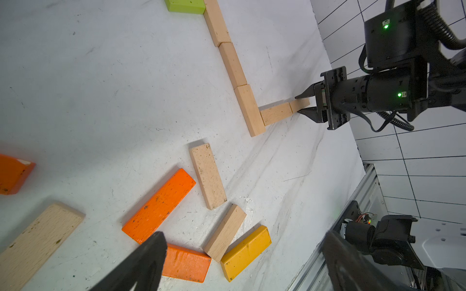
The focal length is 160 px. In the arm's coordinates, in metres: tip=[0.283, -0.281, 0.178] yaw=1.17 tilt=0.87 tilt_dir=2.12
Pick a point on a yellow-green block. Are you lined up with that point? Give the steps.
Yellow-green block: pixel (240, 257)
Where the gripper would land, going straight down: (177, 207)
Gap right in the picture: about 0.097 m
Gap up in the picture: about -0.075 m
Picture right, in the arm's axes = (cos(yaw), sin(yaw)) = (cos(1.17), sin(1.17)) = (0.390, 0.921)
Picture up, in the arm's axes = (-sin(yaw), cos(yaw)) = (-0.921, 0.390)
Move = gap right * picture right + gap up * picture up = 0.097 * (0.390, 0.921) + (-0.075) * (-0.921, 0.390) = (0.107, 0.060) m
Goal = tip + move = (0.283, -0.281) + (0.107, 0.060) = (0.390, -0.221) m
Length of the move = sqrt(0.107^2 + 0.060^2) = 0.123 m
Lined up (within 0.02 m)? 0.123 >= 0.02, so no
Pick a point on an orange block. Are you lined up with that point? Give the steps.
Orange block: pixel (154, 211)
Where the gripper would land, going straight down: (177, 207)
Gap right in the picture: about -0.026 m
Gap up in the picture: about -0.002 m
Picture right, in the arm's axes = (cos(yaw), sin(yaw)) = (cos(1.17), sin(1.17)) = (0.390, 0.921)
Picture up, in the arm's axes = (-sin(yaw), cos(yaw)) = (-0.921, 0.390)
Move = gap right * picture right + gap up * picture up = -0.026 * (0.390, 0.921) + (-0.002) * (-0.921, 0.390) = (-0.008, -0.025) m
Goal = tip + move = (0.283, -0.281) + (-0.008, -0.025) = (0.275, -0.306) m
Length of the move = sqrt((-0.008)^2 + (-0.025)^2) = 0.026 m
Lined up (within 0.02 m)? 0.026 >= 0.02, so no
